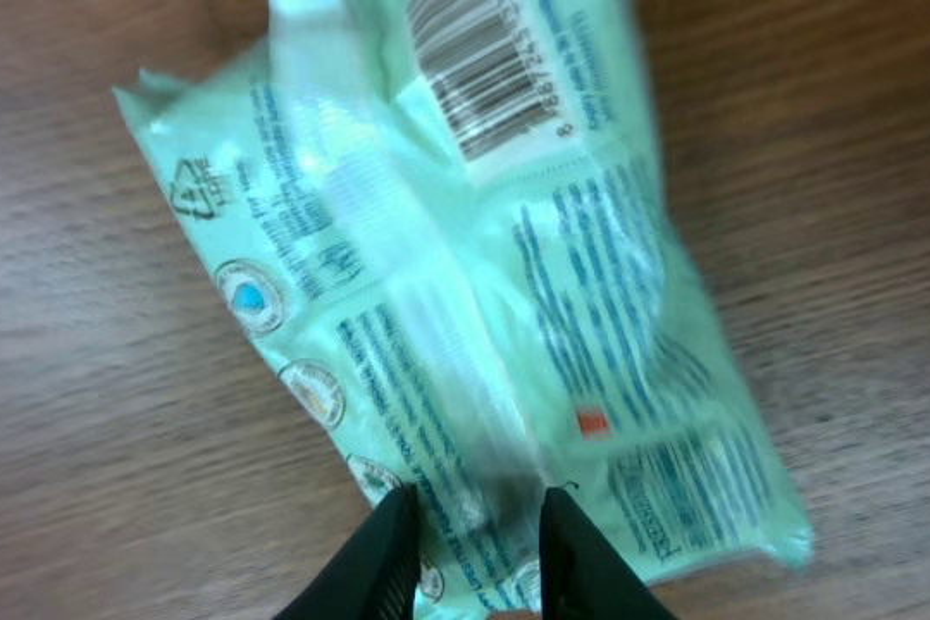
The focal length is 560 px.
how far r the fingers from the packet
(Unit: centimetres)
5.8 centimetres
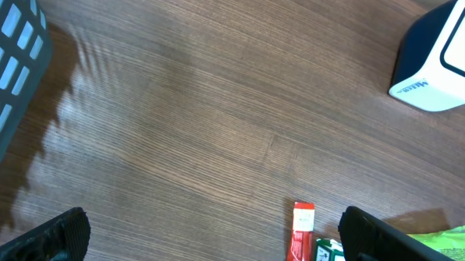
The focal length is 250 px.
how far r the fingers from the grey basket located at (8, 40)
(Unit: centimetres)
21.0 centimetres
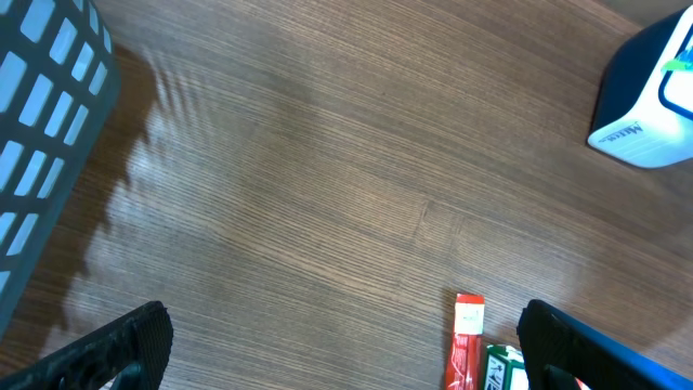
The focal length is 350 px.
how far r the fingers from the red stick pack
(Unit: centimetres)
24.8 centimetres
